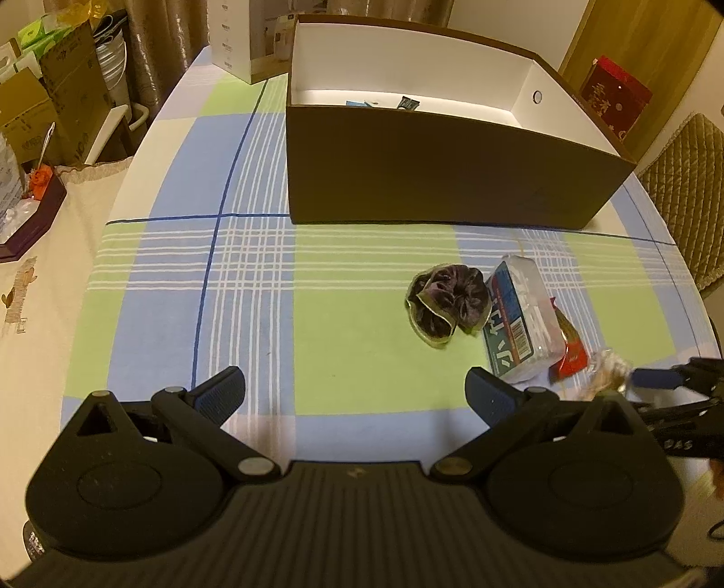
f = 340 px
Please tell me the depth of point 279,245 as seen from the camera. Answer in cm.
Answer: 27.8 cm
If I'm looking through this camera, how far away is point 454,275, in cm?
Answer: 24.4 cm
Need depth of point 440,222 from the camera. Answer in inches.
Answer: 12.3 in
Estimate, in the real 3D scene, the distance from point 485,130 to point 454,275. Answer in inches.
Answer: 4.4 in
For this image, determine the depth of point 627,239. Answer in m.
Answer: 0.350 m
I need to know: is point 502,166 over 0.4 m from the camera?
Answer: No
